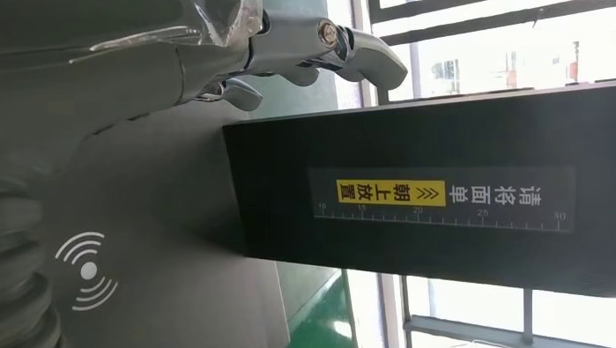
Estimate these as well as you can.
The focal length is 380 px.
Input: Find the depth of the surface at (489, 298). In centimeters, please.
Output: 294.7 centimeters.
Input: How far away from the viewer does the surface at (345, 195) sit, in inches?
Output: 13.3 inches.
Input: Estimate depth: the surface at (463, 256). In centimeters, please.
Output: 30.3 centimeters.
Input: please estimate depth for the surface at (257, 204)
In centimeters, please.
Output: 39.4 centimeters.
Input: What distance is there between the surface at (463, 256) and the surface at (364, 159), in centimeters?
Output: 11.1 centimeters.
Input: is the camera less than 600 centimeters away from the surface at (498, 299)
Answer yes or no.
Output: Yes.
